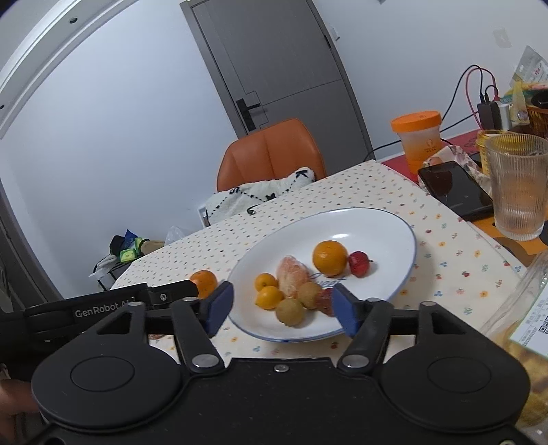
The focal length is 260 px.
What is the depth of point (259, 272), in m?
0.31
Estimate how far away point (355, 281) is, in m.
0.25
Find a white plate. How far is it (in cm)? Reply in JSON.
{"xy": [375, 232], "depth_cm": 28.0}
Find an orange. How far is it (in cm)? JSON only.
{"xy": [329, 255], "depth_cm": 25.8}
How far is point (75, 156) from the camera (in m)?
1.56
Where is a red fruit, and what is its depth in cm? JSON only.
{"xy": [358, 262], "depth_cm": 24.6}
